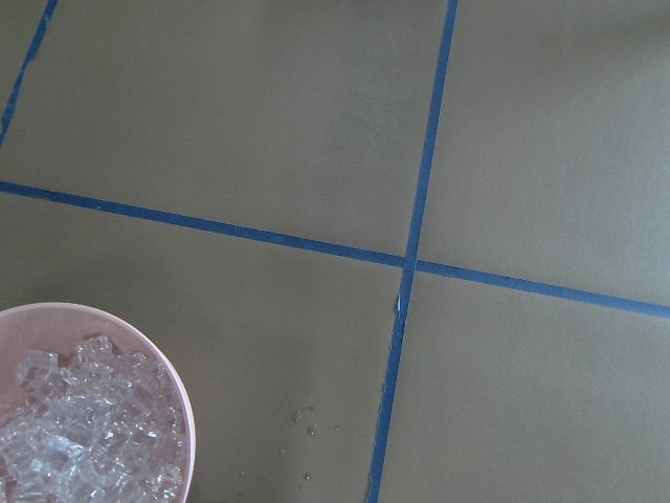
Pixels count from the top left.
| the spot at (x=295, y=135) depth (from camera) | 0.465 metres |
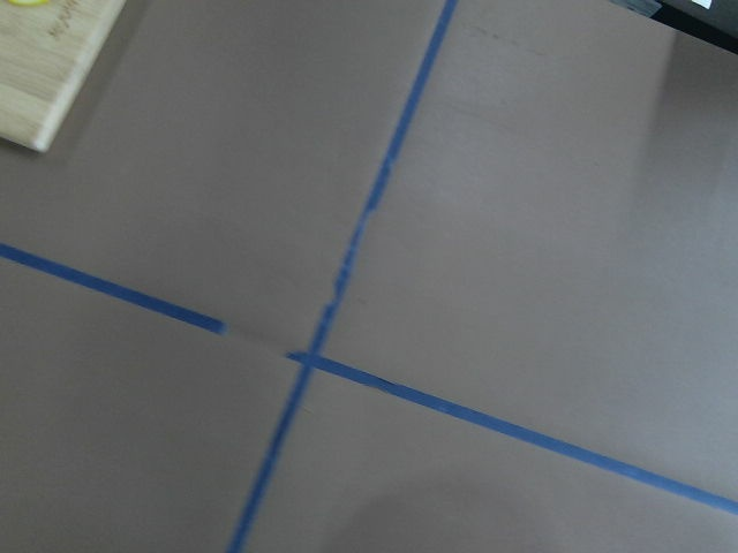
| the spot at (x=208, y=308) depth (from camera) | 0.416 metres |
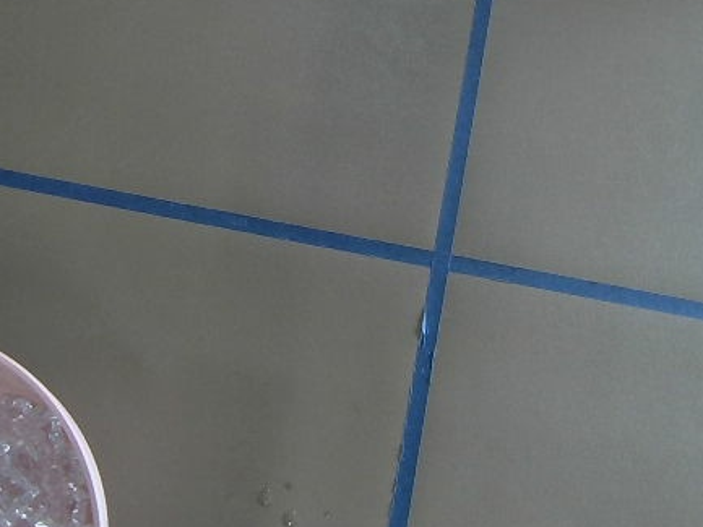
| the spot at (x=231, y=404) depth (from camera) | 0.420 metres |
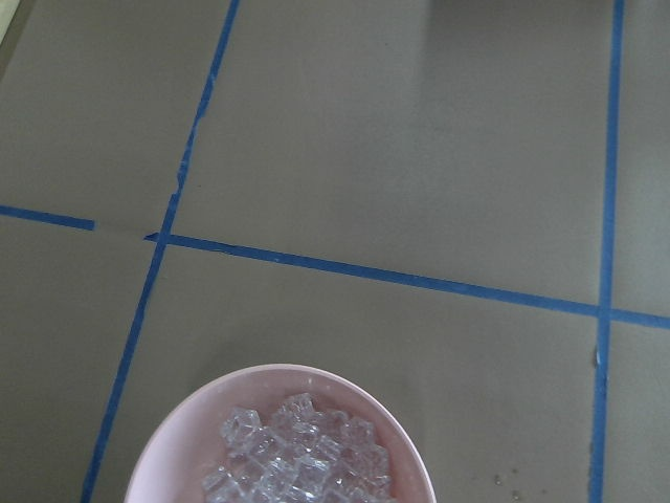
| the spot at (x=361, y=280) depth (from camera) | 0.439 metres |
